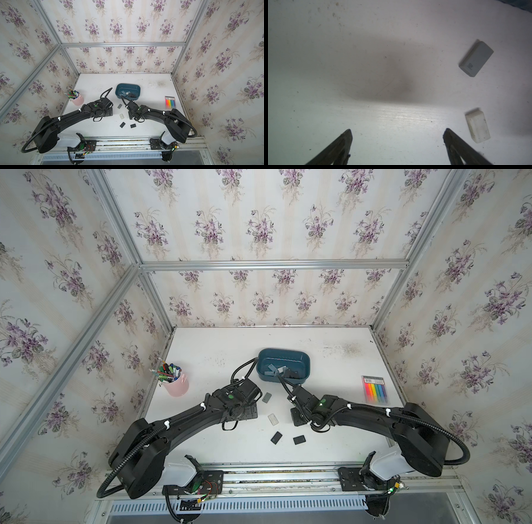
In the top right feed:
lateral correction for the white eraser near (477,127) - Right: 12.5 centimetres
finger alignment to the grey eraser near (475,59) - Right: 11.3 centimetres / up: 5.4 centimetres
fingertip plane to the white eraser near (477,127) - 3.7 centimetres
